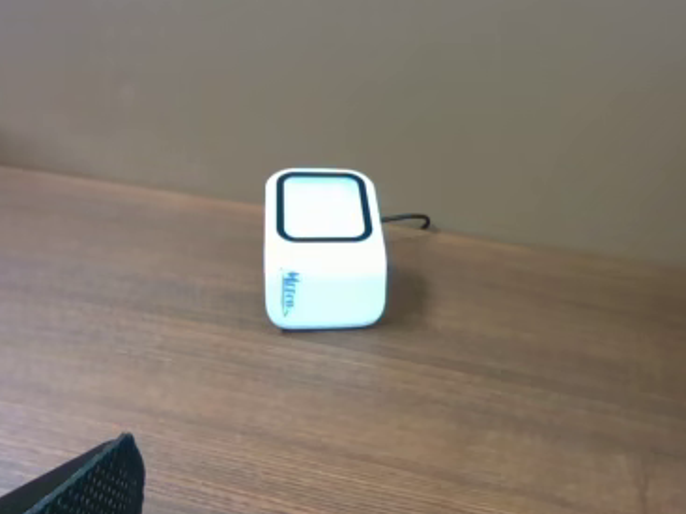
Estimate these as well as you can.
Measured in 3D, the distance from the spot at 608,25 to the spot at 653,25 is 38 mm.
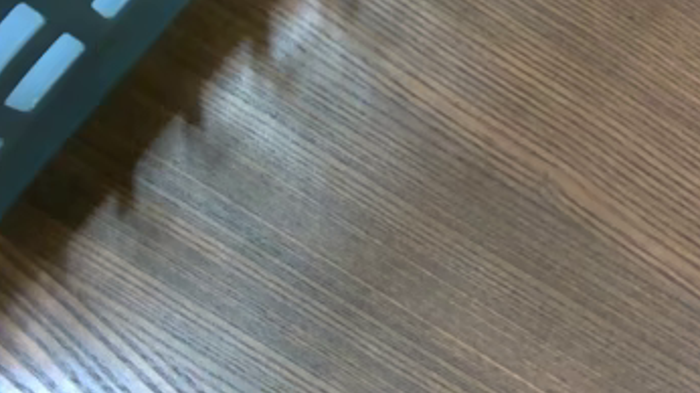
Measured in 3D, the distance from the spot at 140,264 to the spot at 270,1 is 107 mm.
